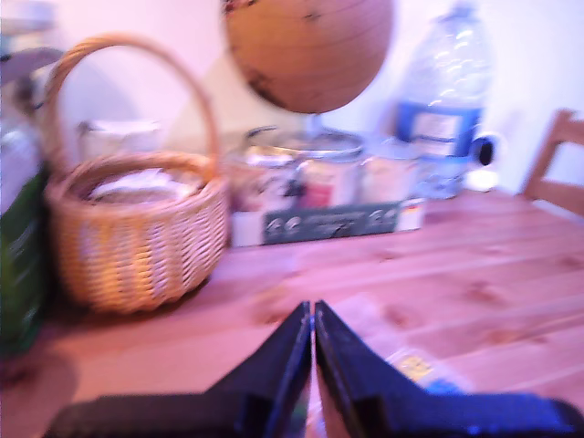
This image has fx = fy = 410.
[request] Does the camera see point (407, 315) at a greater distance than the basket @ (136, 237)? Yes or no?
[reply] yes
[request] Please report the distance between the lens and point (464, 213). Measure in centimeters. Digits only.
[reply] 73.9
[request] Estimate depth: point (132, 166). Measure in centimeters. Digits only.
[reply] 50.7
[request] Estimate the camera's range to point (383, 190). Measure in centimeters. Digits only.
[reply] 63.0
